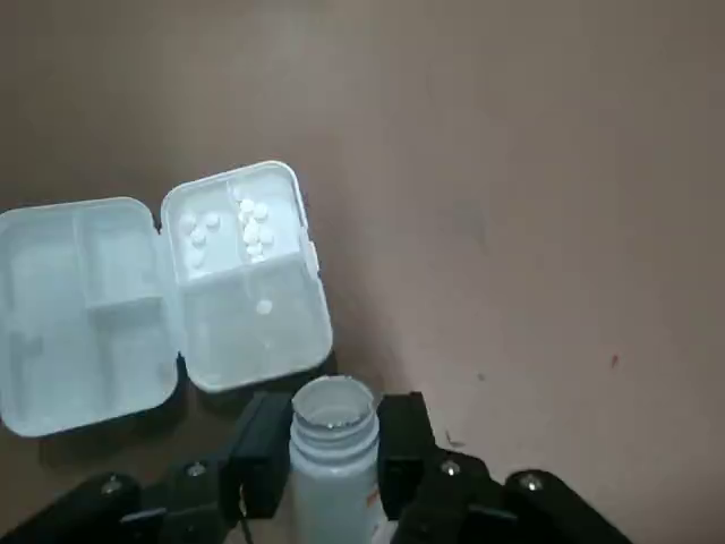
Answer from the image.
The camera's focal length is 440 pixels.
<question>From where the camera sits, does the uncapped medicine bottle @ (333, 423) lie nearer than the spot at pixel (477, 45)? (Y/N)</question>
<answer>Y.</answer>
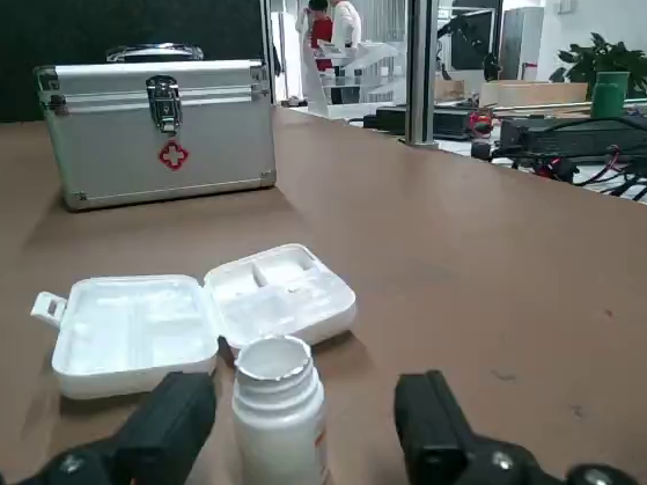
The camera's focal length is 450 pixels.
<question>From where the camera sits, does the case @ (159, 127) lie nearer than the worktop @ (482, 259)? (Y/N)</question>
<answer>N.</answer>
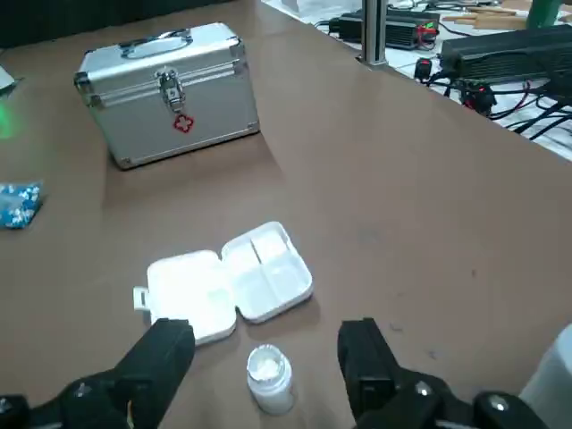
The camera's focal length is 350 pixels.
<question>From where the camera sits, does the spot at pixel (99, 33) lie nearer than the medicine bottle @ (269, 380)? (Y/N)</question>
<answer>N.</answer>
